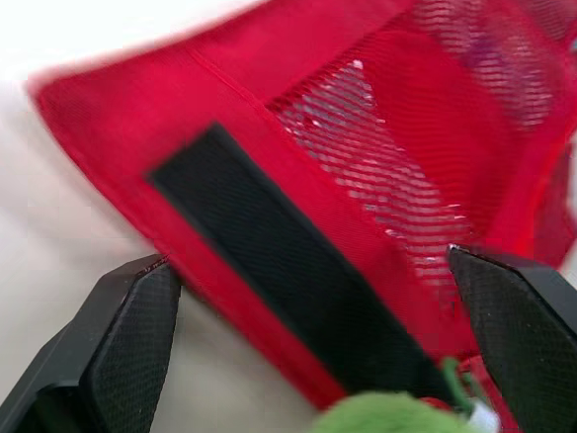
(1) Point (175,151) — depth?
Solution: 3.7 inches
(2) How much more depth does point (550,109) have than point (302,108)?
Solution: 2.3 inches
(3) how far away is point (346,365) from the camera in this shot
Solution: 3.6 inches
